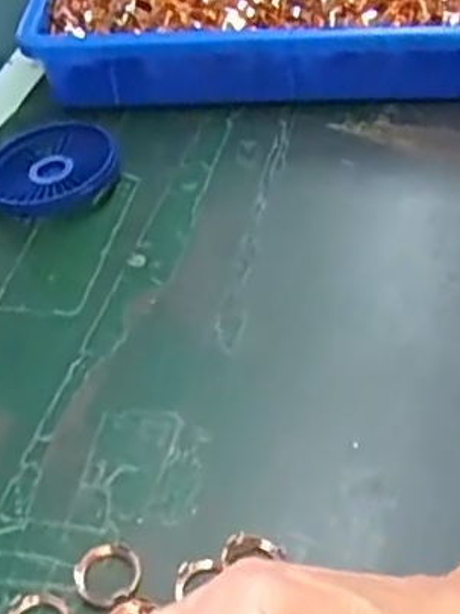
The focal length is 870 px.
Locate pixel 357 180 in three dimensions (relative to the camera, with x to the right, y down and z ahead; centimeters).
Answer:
(8.3, -8.2, 55.8)

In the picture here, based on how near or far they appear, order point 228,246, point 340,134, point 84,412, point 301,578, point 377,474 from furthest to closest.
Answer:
point 340,134, point 228,246, point 84,412, point 377,474, point 301,578

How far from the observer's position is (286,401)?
1.473 feet

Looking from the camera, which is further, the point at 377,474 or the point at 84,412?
the point at 84,412

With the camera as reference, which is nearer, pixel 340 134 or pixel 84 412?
pixel 84 412

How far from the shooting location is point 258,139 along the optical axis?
60.1 cm

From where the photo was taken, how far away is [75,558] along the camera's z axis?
399mm

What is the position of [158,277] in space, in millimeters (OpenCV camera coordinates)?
(-41, -17, 515)

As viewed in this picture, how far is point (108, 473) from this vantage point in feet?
1.400

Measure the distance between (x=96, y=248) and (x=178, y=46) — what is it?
0.150 meters

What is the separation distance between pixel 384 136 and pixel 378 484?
279 millimetres

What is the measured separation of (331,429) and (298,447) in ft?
0.064

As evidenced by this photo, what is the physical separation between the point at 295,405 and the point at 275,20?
291mm

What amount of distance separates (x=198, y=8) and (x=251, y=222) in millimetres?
172

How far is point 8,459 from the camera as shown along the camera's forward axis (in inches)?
17.25

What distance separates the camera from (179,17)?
605 millimetres

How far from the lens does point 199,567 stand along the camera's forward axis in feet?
1.257

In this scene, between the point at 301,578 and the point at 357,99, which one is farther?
the point at 357,99

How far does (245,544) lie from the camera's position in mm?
386

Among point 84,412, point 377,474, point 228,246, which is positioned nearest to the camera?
point 377,474

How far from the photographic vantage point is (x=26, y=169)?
0.580 meters

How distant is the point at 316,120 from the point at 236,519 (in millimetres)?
311

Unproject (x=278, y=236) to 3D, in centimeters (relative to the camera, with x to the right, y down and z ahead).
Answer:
(3.0, -4.3, 53.4)
